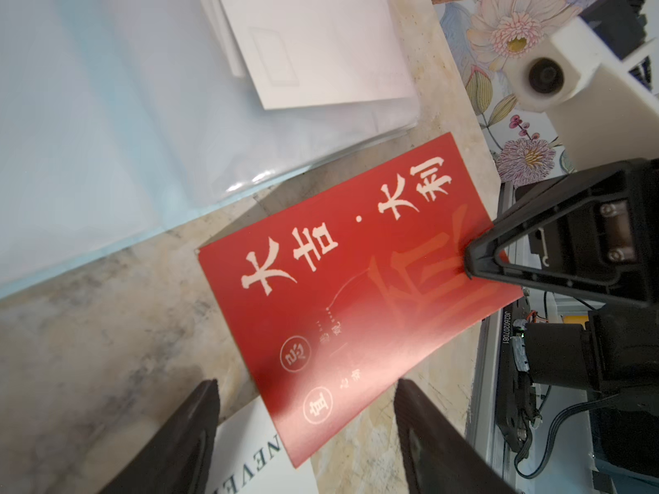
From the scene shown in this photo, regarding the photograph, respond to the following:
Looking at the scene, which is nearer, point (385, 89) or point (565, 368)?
point (385, 89)

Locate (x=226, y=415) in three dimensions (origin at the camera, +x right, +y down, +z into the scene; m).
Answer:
(-0.038, 0.058, 0.100)

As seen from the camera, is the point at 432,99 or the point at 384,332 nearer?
the point at 384,332

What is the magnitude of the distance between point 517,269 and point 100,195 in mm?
184

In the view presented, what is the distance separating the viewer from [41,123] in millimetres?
69

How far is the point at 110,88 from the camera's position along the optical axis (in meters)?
0.078

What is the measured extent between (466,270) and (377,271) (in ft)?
0.182

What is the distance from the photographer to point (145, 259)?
87mm

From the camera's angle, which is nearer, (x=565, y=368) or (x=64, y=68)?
(x=64, y=68)

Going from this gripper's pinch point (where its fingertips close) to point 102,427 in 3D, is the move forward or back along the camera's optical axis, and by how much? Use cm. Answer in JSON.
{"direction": "back", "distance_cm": 2.2}

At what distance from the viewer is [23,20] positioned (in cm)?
6.8

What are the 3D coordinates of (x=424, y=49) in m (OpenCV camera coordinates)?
(0.108, -0.213, 0.324)

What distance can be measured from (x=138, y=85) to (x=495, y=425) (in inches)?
14.04

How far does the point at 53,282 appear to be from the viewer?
0.070m

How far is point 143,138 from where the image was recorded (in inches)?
3.36

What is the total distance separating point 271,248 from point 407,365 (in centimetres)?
8.4

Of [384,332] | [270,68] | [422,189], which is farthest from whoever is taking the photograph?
[422,189]

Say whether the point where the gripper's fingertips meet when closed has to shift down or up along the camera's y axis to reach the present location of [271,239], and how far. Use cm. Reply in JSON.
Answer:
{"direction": "up", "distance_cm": 5.1}

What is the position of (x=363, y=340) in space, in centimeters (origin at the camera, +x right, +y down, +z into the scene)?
(1.5, 4.0, 12.9)

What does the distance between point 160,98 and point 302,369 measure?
10.7 cm

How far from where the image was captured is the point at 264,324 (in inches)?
4.36

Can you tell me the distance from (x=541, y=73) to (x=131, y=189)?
0.208 meters

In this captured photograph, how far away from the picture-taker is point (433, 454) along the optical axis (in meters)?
0.072

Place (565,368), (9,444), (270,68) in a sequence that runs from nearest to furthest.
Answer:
(9,444), (270,68), (565,368)

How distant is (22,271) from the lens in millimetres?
66

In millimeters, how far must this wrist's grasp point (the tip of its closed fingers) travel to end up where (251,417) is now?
28

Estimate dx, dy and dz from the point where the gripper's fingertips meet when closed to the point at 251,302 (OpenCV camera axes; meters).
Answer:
(-0.024, -0.028, 0.013)
